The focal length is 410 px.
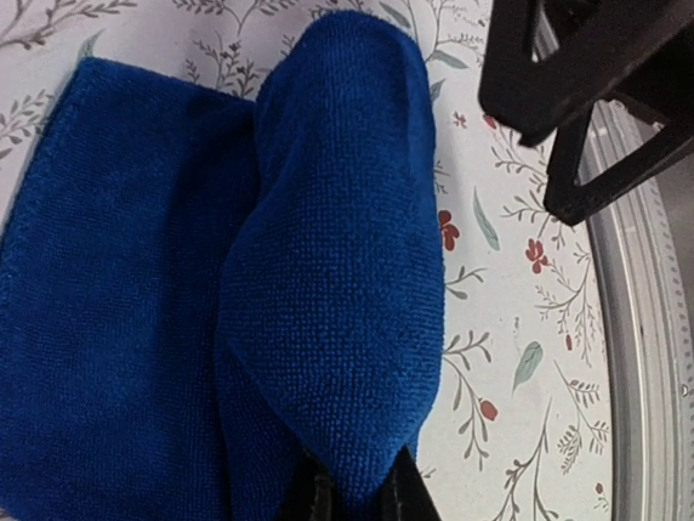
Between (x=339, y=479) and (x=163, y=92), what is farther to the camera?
(x=163, y=92)

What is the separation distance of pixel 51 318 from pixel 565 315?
22.3cm

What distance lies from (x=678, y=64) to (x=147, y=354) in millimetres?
201

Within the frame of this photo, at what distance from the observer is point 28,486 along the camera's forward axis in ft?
0.252

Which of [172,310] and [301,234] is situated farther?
[172,310]

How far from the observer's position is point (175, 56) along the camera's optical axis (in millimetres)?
139

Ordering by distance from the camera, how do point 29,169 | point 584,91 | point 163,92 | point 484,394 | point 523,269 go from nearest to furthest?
point 584,91, point 29,169, point 163,92, point 484,394, point 523,269

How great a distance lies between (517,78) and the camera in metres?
0.073

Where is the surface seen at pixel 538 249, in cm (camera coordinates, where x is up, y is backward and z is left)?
(0.5, -20.0, -10.0)

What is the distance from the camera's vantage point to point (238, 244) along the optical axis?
90 millimetres

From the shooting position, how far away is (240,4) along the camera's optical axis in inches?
6.35

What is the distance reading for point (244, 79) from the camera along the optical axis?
5.90 inches

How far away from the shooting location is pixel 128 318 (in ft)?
0.347

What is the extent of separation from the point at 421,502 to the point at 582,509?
0.567 ft

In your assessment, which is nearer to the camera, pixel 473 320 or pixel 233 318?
pixel 233 318

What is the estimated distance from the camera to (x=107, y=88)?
118 millimetres

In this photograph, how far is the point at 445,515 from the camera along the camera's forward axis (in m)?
0.133

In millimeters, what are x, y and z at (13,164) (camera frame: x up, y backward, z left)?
(30, -101, 108)

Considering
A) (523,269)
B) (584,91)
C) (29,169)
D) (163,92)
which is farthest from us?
(523,269)

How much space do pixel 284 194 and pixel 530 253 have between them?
6.08 inches

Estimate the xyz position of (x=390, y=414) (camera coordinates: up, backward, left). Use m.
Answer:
(-0.029, -0.074, -0.008)

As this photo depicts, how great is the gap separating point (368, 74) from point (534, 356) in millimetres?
149

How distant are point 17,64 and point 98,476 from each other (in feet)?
0.466
